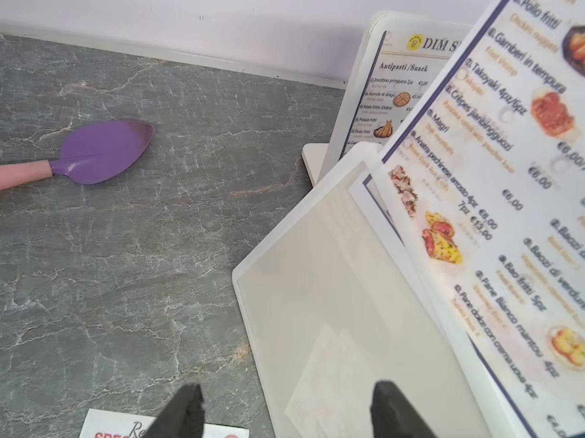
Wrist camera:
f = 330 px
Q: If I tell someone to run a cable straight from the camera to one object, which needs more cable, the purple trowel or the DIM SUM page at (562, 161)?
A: the purple trowel
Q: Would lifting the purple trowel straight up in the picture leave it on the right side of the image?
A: no
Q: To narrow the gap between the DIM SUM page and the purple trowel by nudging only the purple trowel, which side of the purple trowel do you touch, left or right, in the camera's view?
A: left
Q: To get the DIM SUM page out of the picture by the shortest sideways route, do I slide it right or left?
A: right
